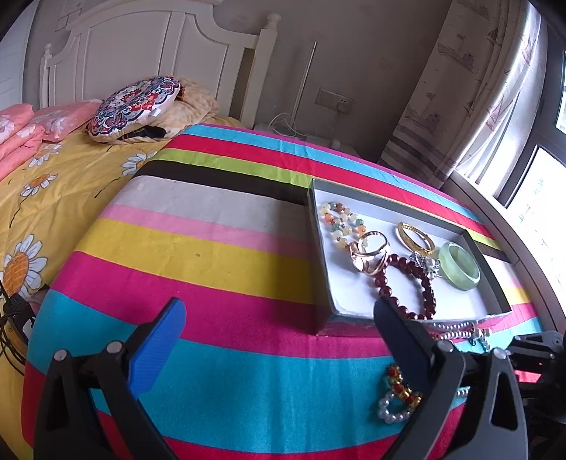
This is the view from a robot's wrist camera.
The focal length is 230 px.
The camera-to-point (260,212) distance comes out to 0.23 m.
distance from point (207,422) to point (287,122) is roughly 1.05 m
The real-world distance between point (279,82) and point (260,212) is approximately 0.92 m.
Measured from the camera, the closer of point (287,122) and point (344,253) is point (344,253).
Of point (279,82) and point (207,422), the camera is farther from point (279,82).
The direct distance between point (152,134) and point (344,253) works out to 0.74 m.
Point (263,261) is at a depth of 0.18 m.
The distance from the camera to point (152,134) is 0.63 m.
